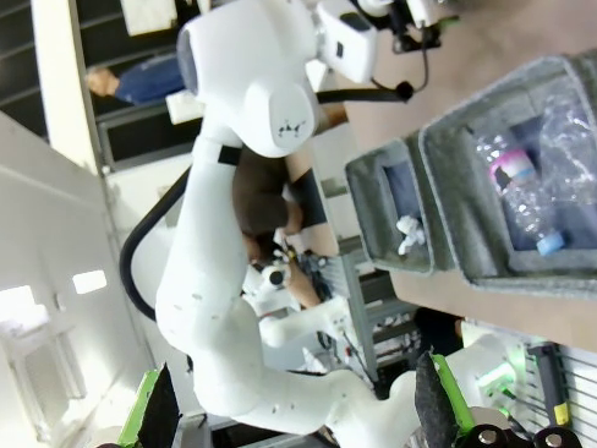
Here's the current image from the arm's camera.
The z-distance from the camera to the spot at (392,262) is 0.86 m.
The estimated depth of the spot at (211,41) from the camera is 0.40 m.
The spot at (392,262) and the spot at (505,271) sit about 0.32 m from each other.
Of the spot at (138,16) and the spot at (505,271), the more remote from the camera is the spot at (138,16).
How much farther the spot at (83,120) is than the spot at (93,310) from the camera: 1.30 m.
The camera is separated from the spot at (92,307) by 4.09 m.
